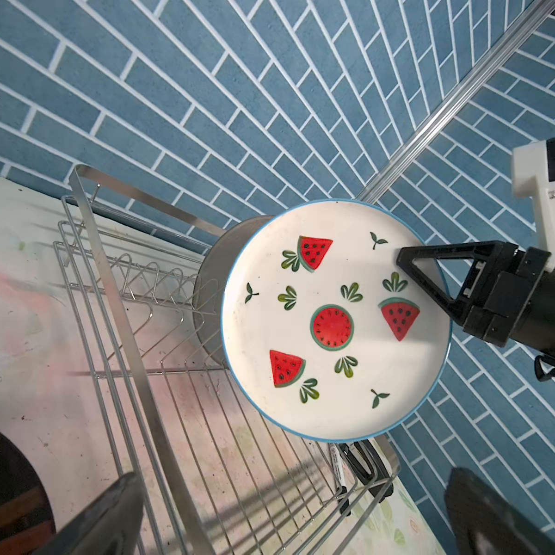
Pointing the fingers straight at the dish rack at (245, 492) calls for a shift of 5.0 centimeters left and 24.2 centimeters down.
